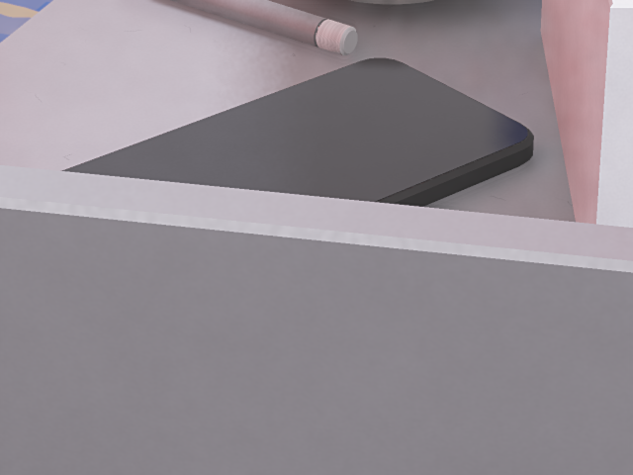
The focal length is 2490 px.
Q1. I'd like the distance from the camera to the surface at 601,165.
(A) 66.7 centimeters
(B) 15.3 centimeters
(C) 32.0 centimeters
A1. A

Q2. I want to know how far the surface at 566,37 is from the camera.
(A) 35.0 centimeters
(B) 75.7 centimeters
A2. B

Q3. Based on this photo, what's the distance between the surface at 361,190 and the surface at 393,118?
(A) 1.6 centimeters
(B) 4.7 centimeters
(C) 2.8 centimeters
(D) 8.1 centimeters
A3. B

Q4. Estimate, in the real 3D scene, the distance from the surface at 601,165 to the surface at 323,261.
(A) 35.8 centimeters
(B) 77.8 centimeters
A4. A

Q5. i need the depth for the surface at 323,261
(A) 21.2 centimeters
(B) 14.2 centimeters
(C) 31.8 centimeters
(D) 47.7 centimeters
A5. C

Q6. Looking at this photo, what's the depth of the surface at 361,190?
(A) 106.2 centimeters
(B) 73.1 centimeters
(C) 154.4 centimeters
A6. B

